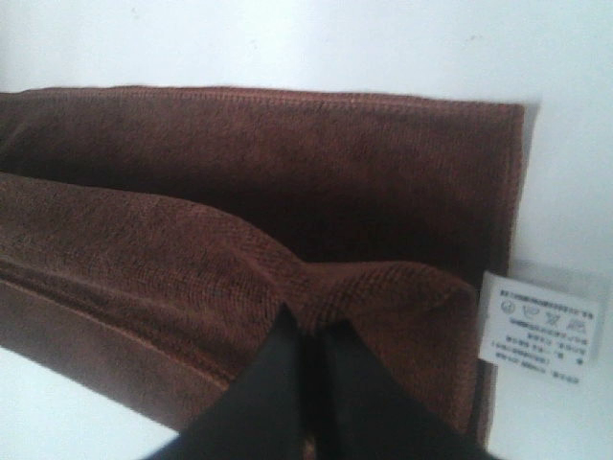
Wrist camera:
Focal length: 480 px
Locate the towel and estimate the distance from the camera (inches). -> (238, 172), 8.2 inches
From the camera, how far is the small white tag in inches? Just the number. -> 6.0
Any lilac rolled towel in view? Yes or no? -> No
